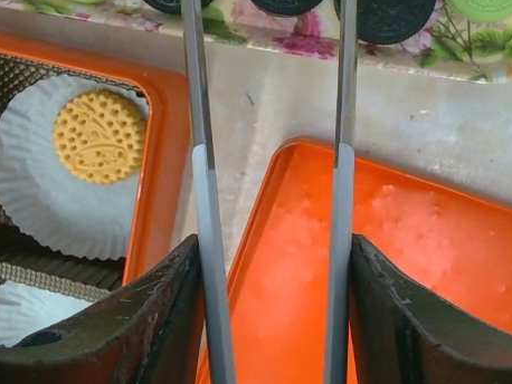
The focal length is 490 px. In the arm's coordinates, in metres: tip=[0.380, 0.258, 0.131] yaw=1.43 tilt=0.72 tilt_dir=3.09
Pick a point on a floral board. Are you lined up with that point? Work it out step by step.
Floral board: at (461, 50)
Going straight down, the gripper lands at: (298, 183)
Offset right in the image ≈ 0.080 m
Offset up in the image ≈ 0.069 m
Image right, in the arm's axes = (cos(yaw), sin(yaw)) = (cos(1.43), sin(1.43)) = (0.140, 0.990)
Image up, in the arm's axes = (-sin(yaw), cos(yaw)) = (-0.990, 0.140)
Move = offset right · image right + offset up · image up = 0.080 · (0.140, 0.990) + 0.069 · (-0.990, 0.140) = (-0.057, 0.089) m
Goal = tip + move = (0.380, 0.258) + (-0.057, 0.089) = (0.323, 0.347) m
Length of the move = √((-0.057)² + 0.089²) = 0.106 m
Lined up (within 0.02 m)? 0.106 ≥ 0.02, so no
